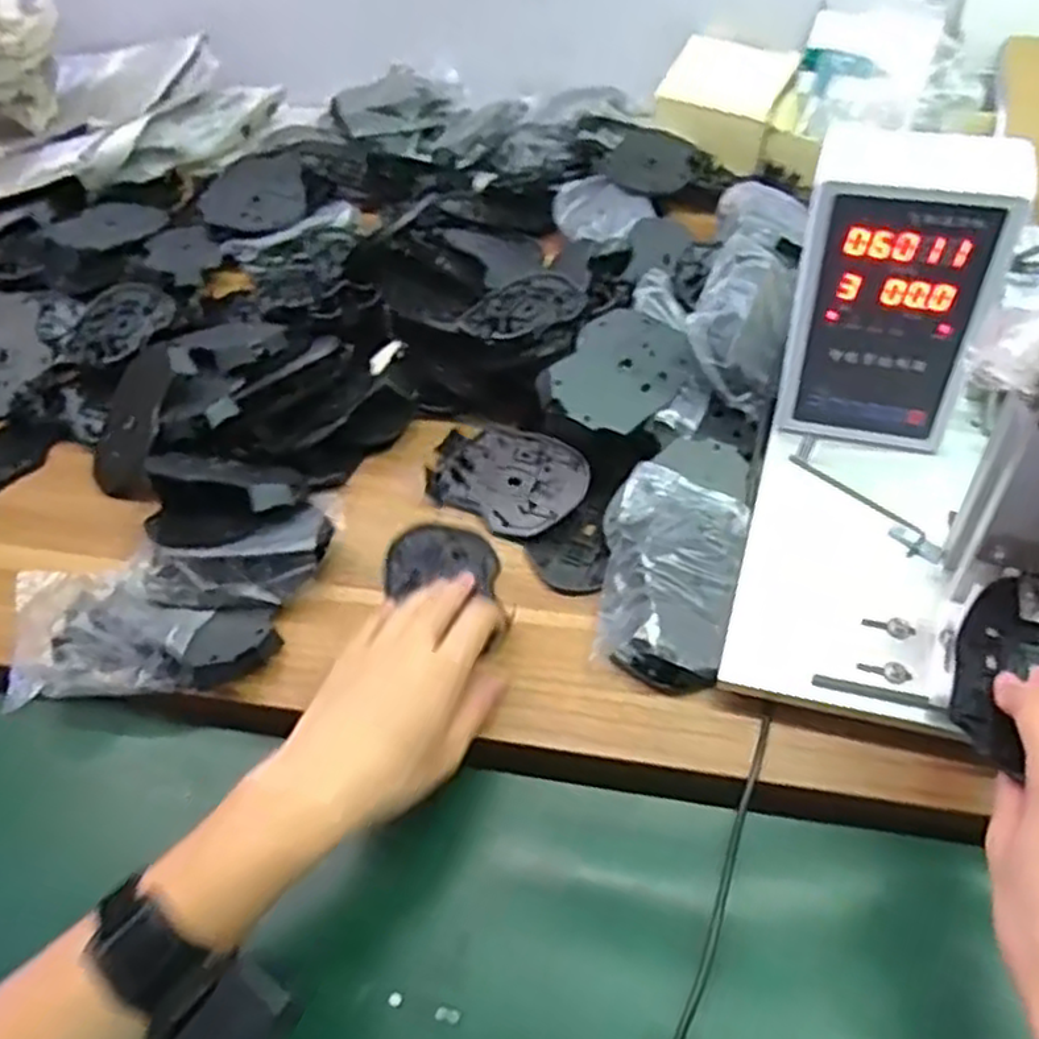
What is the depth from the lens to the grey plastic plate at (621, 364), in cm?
58.2
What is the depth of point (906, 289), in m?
0.49
